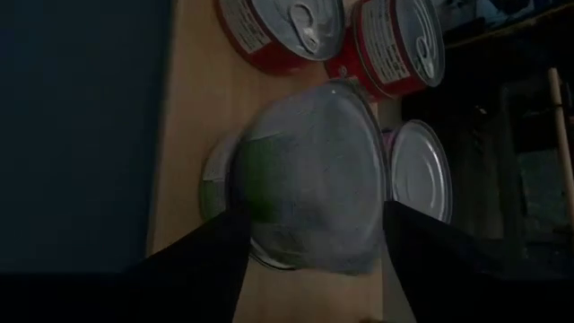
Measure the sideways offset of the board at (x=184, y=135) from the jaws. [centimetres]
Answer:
6.6 cm left, roughly.
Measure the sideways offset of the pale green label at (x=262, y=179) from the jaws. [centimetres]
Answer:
2.1 cm left, roughly.
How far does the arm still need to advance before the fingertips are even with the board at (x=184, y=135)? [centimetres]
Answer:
5.5 cm or so.
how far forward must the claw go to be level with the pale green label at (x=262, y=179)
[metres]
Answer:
Something like 0.007 m.
